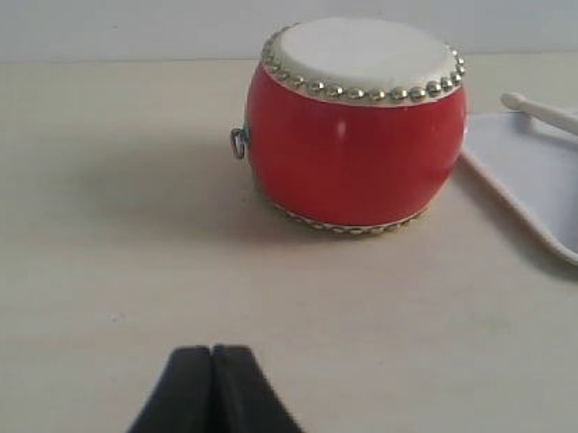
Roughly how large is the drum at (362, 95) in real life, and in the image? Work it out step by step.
Real size ≈ 14.5 cm
Endpoints: (314, 227), (390, 21)
Size in pixels = sqrt((390 - 314)^2 + (227 - 21)^2) = 220 px
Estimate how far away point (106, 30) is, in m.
0.65
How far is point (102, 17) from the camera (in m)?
0.64
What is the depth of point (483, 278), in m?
0.41
